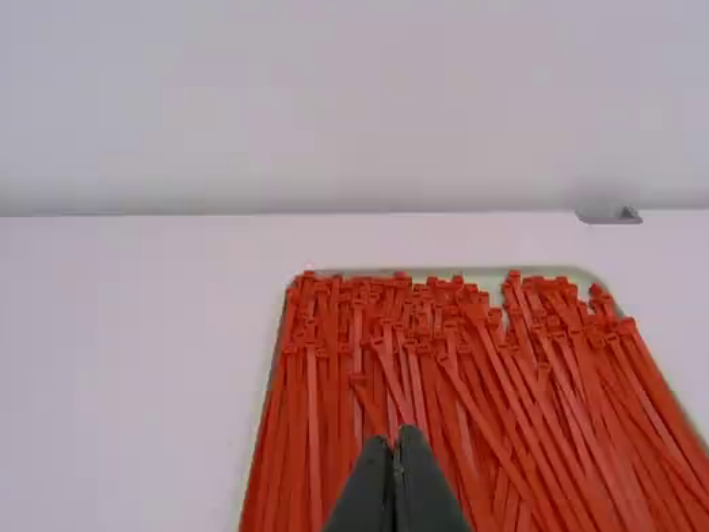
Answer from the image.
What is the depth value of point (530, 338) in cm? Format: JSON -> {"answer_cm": 38}
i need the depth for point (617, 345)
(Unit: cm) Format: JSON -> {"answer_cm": 36}
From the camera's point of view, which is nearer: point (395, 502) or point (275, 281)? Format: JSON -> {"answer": "point (395, 502)"}
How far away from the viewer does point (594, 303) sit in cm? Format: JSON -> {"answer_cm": 41}
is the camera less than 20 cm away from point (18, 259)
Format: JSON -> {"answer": false}
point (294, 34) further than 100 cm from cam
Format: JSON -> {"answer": false}
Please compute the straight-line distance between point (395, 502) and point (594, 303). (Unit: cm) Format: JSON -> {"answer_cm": 39}
